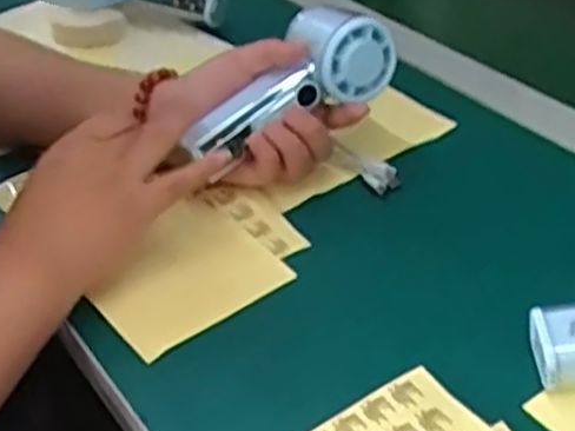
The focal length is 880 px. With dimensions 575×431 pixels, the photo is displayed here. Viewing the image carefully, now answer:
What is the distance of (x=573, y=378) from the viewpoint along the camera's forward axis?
43.2cm

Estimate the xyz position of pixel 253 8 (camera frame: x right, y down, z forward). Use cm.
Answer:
(-3.0, -18.8, 80.0)

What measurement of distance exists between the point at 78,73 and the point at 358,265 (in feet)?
0.913

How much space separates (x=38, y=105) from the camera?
2.219 ft

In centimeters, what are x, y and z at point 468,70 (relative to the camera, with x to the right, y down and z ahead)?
(14.3, -11.5, 69.5)

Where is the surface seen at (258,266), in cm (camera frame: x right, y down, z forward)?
(-1.7, 3.1, 53.1)

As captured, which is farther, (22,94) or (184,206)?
(22,94)

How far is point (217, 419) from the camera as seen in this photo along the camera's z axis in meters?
0.467

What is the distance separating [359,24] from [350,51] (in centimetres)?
1.8

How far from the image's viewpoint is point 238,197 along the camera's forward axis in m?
0.591

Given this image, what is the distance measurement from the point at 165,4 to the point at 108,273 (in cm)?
34.4

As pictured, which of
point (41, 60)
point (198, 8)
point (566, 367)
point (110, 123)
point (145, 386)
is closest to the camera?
point (566, 367)

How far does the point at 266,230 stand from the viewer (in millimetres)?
564

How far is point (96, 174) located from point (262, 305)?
4.75 inches

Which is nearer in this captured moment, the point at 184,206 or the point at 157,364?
the point at 157,364

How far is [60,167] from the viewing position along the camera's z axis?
0.498 m

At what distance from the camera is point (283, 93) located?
573mm

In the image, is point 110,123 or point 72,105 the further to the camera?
point 72,105

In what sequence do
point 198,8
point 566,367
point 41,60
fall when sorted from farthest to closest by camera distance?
point 198,8
point 41,60
point 566,367

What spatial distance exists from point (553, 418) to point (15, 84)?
1.463 feet

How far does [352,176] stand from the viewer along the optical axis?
60.9cm

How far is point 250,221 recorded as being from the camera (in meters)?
0.570

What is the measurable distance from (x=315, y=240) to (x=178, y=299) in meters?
0.097
